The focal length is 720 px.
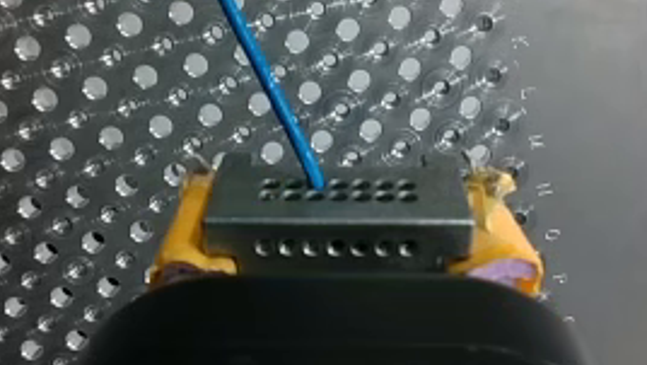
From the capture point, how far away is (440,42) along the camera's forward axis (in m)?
0.276

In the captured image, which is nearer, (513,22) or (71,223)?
(513,22)

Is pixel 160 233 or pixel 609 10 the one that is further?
pixel 160 233

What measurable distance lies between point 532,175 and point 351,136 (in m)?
0.075

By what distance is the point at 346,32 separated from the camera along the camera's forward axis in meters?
0.275

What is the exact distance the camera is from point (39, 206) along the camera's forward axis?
29.6 cm

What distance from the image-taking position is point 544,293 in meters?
0.305

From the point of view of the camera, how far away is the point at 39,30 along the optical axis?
0.904 feet

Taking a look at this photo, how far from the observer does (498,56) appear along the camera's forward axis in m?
0.278

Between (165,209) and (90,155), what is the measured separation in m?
0.036

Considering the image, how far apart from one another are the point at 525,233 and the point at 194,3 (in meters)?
0.161

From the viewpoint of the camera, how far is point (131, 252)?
301 mm

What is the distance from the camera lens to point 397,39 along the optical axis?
0.906 feet

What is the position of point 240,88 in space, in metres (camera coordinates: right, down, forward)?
(-0.033, -0.037, 0.282)

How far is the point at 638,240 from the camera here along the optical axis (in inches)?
11.76

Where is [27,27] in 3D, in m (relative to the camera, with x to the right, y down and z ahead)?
(-0.112, -0.059, 0.275)

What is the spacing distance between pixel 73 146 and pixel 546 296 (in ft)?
0.667

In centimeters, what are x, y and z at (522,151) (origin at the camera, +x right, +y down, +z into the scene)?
(8.0, -1.3, 28.8)

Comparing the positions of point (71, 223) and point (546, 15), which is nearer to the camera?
point (546, 15)

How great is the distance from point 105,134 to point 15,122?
35 mm

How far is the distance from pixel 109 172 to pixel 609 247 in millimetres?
207
